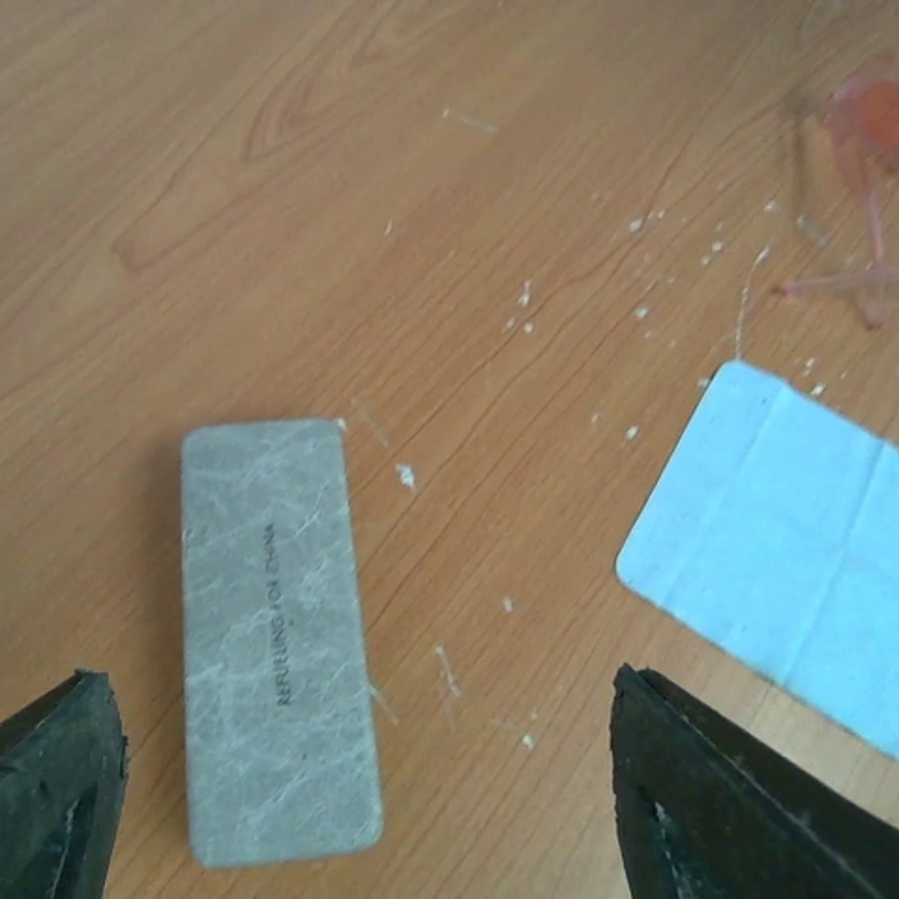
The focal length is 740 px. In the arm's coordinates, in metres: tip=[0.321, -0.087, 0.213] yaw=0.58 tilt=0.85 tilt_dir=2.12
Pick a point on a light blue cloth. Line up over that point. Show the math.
Light blue cloth: at (793, 534)
Spot straight below the gripper: (347, 753)
Gap right in the picture ≈ 0.199 m
Gap up in the picture ≈ 0.091 m
Picture right, in the arm's axes = (cos(yaw), sin(yaw)) = (cos(0.58), sin(0.58)) = (0.836, 0.548)
Picture up, in the arm's axes = (-sin(yaw), cos(yaw)) = (-0.548, 0.836)
Move = gap right × picture right + gap up × picture up = 0.199 × (0.836, 0.548) + 0.091 × (-0.548, 0.836) = (0.116, 0.185) m
Target = tip + move = (0.321, -0.087) + (0.116, 0.185) = (0.437, 0.098) m
Length of the move = √(0.116² + 0.185²) = 0.218 m
Lined up to begin with (within 0.02 m)? 0.218 ≥ 0.02, so no
